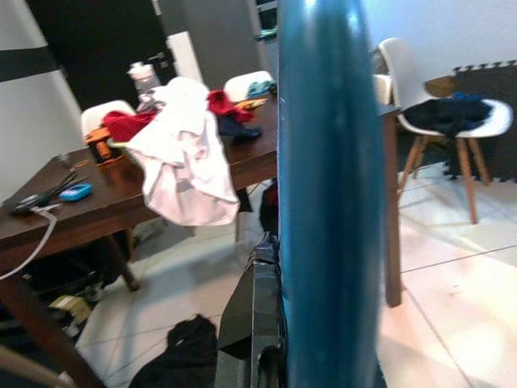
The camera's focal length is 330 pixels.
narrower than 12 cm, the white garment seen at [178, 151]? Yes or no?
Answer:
no
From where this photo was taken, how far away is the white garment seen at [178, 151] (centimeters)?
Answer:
I'd say 70.4 cm.
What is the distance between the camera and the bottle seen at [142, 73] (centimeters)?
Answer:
About 109.7 cm.
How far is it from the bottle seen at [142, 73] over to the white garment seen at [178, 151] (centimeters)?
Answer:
It's about 54.8 cm.
